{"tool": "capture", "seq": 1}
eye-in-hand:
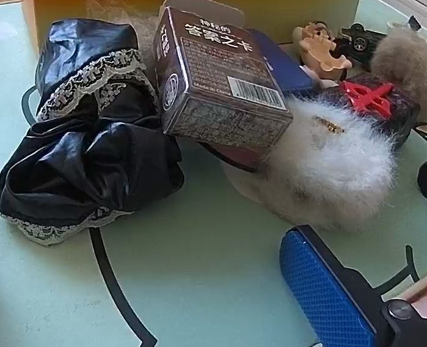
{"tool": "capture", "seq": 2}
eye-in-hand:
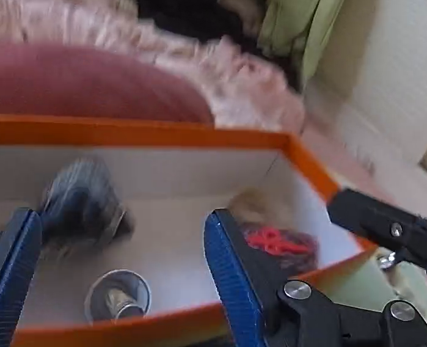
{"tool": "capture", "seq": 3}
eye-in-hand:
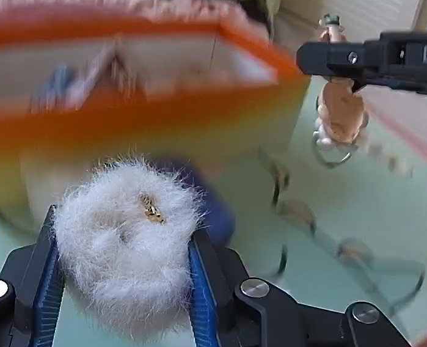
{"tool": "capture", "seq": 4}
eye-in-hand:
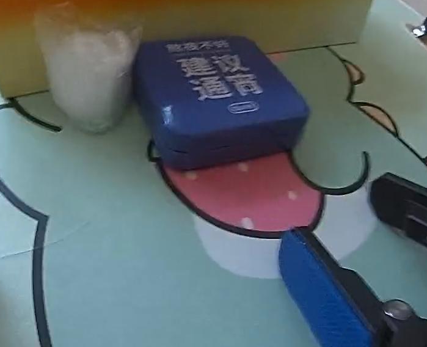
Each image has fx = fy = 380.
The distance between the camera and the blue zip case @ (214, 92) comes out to 139 millimeters.
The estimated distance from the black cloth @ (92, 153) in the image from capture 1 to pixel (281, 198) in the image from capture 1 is 67 millimeters.
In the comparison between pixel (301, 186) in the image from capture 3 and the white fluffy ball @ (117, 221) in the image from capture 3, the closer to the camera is the white fluffy ball @ (117, 221) in the image from capture 3.
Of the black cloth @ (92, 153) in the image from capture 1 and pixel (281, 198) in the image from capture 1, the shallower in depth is the black cloth @ (92, 153) in the image from capture 1.
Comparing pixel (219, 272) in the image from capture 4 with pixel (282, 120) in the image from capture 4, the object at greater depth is pixel (282, 120) in the image from capture 4.
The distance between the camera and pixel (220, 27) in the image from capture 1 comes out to 141 millimeters.
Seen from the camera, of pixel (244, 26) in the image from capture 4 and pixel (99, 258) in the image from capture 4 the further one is pixel (244, 26) in the image from capture 4.
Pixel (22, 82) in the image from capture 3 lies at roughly 252 millimeters from the camera.
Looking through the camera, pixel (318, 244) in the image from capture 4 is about 104 millimeters away.
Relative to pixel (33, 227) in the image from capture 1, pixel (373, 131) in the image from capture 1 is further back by 31 millimeters.
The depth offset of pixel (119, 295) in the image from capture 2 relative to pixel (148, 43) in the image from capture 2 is -450 millimeters.
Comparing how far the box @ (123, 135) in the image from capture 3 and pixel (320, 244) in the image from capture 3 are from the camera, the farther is pixel (320, 244) in the image from capture 3.
